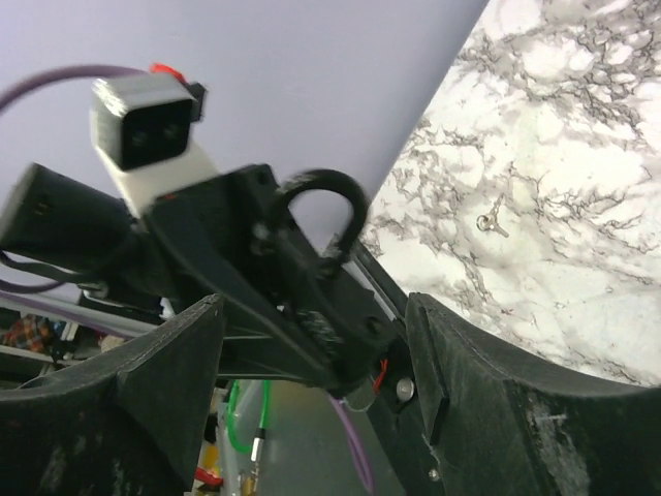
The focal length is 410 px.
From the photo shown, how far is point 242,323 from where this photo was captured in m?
0.199

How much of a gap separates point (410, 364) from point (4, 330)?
7.850ft

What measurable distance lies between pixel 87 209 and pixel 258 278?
11.7cm

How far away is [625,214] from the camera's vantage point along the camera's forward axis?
359 mm

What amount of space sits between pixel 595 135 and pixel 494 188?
0.121 m

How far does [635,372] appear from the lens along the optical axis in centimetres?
31.3

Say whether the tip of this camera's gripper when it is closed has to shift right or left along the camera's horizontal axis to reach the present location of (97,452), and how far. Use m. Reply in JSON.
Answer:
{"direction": "left", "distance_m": 0.034}

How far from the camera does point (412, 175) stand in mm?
659

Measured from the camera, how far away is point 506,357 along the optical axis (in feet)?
0.282

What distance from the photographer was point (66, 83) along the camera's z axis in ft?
1.853

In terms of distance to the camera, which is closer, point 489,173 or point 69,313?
point 489,173

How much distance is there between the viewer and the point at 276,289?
0.226 metres

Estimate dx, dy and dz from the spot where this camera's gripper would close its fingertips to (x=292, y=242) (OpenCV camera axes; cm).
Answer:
(-1.6, -2.4, 7.0)

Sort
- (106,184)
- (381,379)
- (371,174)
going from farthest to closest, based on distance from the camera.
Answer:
(371,174) → (106,184) → (381,379)

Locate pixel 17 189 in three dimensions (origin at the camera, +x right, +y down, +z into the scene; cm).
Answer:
(-18.7, -3.6, 23.6)

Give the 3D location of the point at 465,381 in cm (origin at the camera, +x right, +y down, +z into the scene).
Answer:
(2.8, 2.8, 8.7)

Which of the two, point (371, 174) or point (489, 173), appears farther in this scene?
point (371, 174)

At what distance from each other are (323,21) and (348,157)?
0.225m

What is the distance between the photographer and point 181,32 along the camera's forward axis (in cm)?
58.1

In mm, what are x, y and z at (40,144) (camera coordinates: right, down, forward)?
(-432, -157, 589)

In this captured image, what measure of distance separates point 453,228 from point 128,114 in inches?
17.21

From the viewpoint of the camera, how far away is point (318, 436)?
63.1 cm

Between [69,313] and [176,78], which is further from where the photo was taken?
[69,313]

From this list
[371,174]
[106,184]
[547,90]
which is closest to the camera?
[547,90]

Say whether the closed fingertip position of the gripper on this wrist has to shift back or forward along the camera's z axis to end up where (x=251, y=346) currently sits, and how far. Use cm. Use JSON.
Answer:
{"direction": "forward", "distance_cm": 5.7}

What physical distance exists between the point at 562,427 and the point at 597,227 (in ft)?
1.296

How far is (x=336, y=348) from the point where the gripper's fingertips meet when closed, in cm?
4.2
